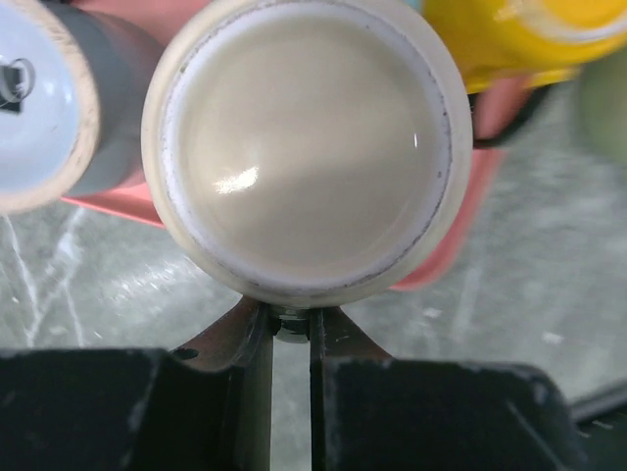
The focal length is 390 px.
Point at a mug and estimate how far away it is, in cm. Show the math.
Location: (308, 128)
Edge pixels: (142, 154), (470, 154)
Apparent size = 470 - 142 = 328 px
Physical size ≈ 7.7 cm
Distance = focal length × physical size / apparent size = 390 × 7.7 / 328 = 9.2 cm
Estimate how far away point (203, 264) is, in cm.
9.9
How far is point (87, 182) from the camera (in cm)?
15.4
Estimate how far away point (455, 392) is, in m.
0.032
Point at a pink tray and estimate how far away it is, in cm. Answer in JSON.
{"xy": [160, 19], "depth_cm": 18.9}
